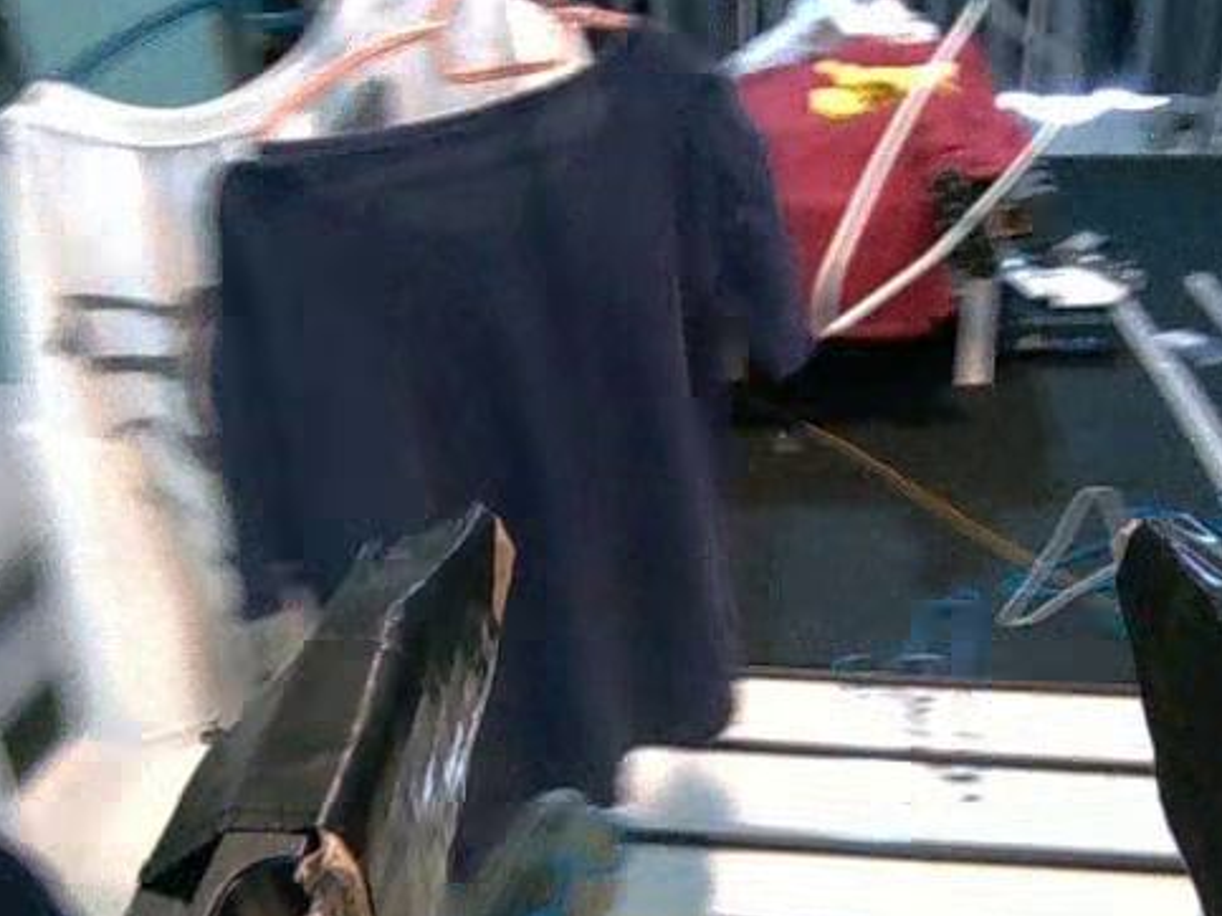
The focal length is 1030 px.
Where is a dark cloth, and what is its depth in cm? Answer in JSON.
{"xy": [487, 304], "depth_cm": 60.9}
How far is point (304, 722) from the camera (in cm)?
7.0
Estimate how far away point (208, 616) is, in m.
0.629
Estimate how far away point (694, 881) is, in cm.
97.1
